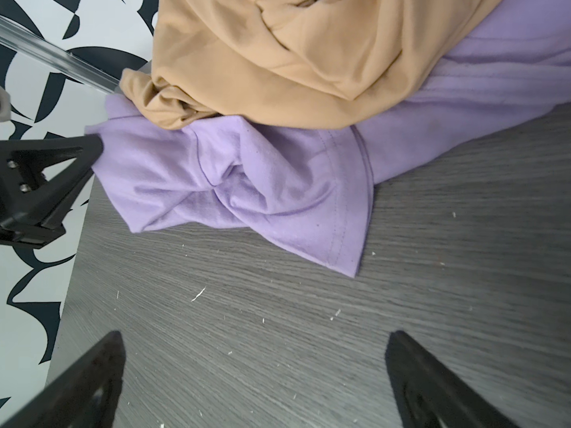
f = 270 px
Query: does the cloth at (300, 35) fall within 0.09 metres of gripper tips
Result: nope
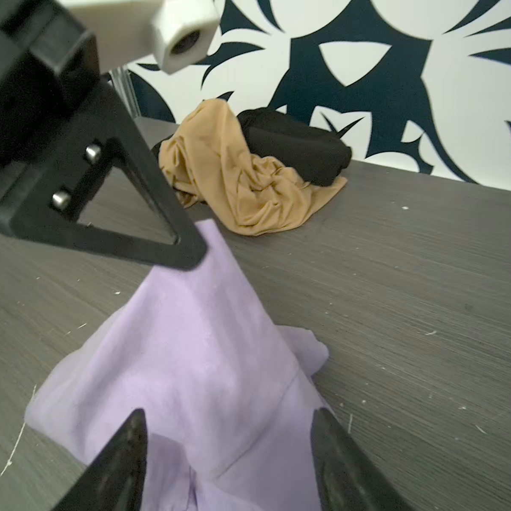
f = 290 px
Query: does the cloth at (256, 194) fall within 0.21 metres of gripper tips
Result: nope
